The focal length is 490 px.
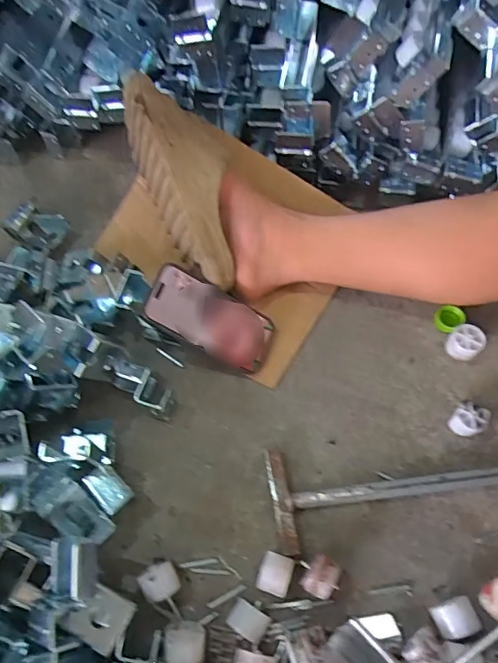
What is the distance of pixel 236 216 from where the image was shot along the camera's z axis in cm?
57.1

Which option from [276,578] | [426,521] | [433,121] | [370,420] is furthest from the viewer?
[433,121]

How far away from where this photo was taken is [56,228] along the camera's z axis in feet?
2.215

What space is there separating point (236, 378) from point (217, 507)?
14.5 centimetres

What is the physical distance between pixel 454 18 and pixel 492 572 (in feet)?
1.950

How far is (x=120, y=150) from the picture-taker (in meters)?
0.752

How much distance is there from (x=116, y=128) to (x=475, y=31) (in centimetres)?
48.2

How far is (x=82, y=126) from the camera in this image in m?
0.713

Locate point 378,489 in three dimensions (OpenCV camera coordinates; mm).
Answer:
(128, 157, 485)

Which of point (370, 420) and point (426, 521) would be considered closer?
point (426, 521)

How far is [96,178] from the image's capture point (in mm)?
730

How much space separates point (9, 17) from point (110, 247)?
1.480ft

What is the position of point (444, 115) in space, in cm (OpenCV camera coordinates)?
(26.6, -29.4, 69.4)

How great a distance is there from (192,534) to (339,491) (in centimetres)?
15.4

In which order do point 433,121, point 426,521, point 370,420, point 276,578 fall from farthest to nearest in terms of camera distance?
point 433,121
point 370,420
point 426,521
point 276,578

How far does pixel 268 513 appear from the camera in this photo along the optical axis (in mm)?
494

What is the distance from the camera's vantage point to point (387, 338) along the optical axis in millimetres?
589

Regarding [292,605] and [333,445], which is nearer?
[292,605]

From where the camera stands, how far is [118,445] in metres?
0.533

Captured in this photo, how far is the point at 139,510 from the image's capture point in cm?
49.9

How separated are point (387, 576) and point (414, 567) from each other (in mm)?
28

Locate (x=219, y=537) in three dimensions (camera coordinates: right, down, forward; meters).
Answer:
(-0.030, 0.208, 0.485)

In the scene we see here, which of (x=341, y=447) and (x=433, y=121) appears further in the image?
(x=433, y=121)
